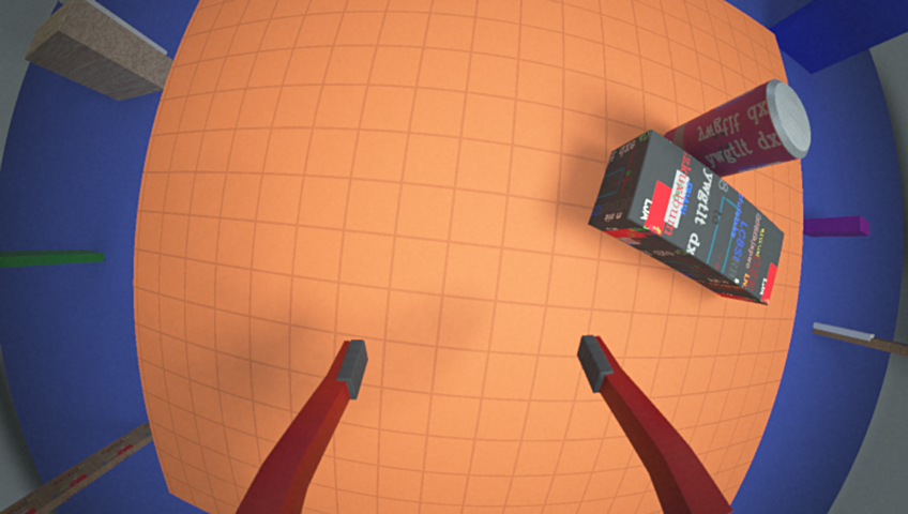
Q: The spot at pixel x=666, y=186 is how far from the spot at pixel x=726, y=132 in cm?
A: 6.2 cm.
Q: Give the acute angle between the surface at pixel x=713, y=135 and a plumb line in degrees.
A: 0°.
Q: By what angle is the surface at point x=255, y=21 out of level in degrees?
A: 0°.
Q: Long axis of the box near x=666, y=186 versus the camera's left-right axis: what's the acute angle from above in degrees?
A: 22°.
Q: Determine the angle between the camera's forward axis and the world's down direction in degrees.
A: 2°.
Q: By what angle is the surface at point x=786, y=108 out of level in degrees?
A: 0°.
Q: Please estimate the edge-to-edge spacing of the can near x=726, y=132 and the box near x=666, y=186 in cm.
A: 0.5 cm.
